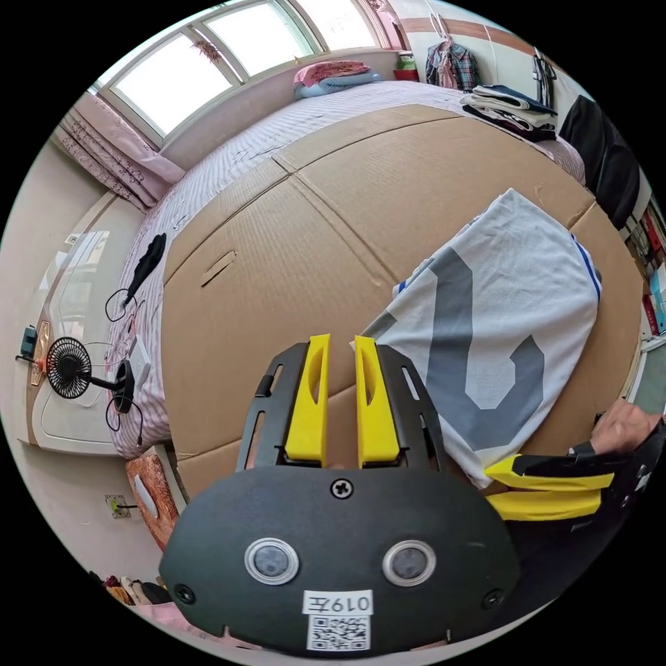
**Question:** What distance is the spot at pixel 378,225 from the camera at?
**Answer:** approximately 29.4 centimetres

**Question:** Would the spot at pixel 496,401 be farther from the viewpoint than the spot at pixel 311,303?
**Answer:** no

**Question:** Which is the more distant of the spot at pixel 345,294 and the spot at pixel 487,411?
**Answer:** the spot at pixel 345,294

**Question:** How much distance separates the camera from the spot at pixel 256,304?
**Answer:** approximately 33.2 centimetres

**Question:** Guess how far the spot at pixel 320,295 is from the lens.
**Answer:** approximately 29.2 centimetres

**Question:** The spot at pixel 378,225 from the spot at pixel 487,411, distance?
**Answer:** approximately 31.6 centimetres

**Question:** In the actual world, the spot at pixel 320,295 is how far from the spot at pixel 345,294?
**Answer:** approximately 4.1 centimetres

